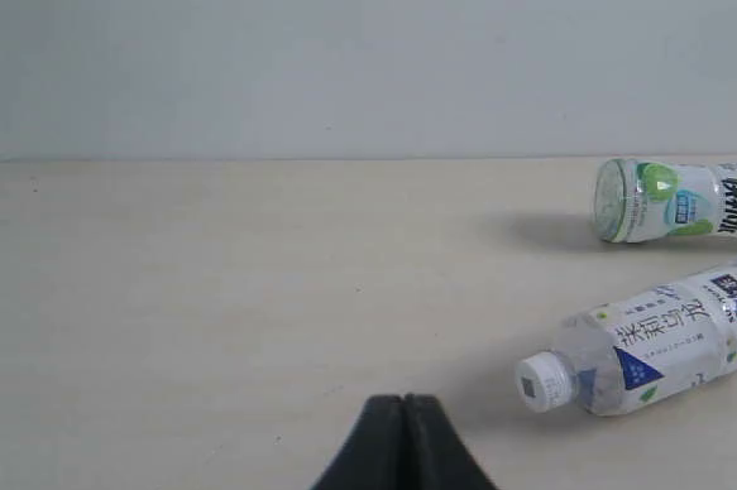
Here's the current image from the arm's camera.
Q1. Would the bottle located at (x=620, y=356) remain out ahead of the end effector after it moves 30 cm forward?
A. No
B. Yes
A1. A. No

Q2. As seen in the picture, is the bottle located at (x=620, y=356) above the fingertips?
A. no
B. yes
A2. B. yes

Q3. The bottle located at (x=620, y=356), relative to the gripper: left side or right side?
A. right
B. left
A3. A. right

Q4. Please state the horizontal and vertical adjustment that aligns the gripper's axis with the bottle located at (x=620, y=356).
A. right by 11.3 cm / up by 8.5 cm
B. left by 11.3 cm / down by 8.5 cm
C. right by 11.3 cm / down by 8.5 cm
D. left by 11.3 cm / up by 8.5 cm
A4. C. right by 11.3 cm / down by 8.5 cm

